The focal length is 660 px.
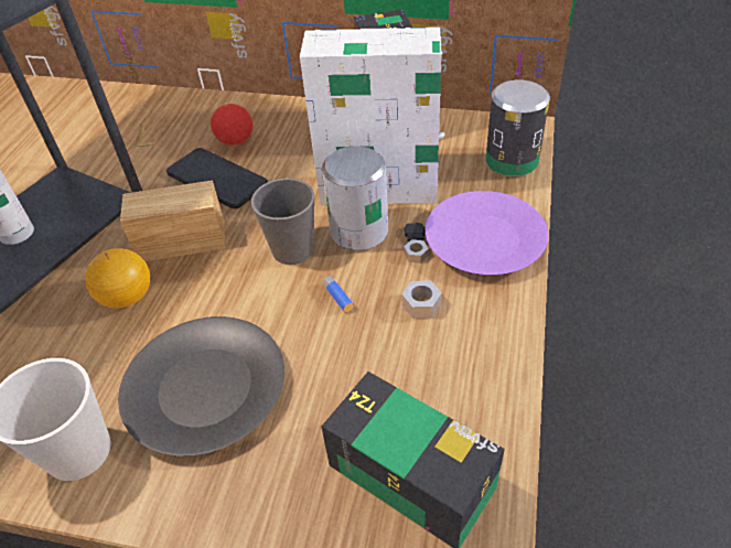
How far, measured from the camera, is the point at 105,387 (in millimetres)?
699

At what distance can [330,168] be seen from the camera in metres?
0.756

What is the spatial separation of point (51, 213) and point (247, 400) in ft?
1.403

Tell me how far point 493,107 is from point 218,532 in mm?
593

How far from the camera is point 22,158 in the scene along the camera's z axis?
3.250ft

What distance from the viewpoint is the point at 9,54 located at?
835mm

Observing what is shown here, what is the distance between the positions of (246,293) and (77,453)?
25.7cm

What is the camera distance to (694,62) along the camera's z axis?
2257 mm

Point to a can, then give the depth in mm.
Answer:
[356, 197], 750 mm

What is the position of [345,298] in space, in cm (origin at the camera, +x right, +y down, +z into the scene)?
(-2.2, 2.7, 74.6)

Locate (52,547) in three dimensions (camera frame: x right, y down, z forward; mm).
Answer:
(-577, 504, 1226)

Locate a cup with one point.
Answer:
[291,230]

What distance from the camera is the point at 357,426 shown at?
56.6cm

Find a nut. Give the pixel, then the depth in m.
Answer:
[421, 292], 0.754 m

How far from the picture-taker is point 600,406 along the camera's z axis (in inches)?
53.48

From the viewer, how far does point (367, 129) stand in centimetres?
79.0

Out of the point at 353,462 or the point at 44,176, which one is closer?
the point at 353,462

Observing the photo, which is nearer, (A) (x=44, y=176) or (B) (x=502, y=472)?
(B) (x=502, y=472)

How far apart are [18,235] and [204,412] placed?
1.256 ft
